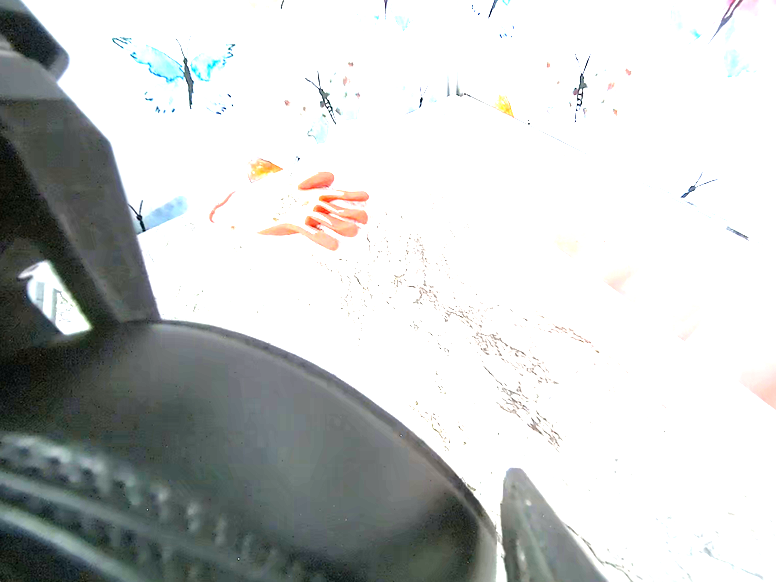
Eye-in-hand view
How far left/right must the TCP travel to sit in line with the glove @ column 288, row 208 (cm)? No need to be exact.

Left: 17 cm.

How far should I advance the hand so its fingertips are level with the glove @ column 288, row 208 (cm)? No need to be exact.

Approx. 41 cm.

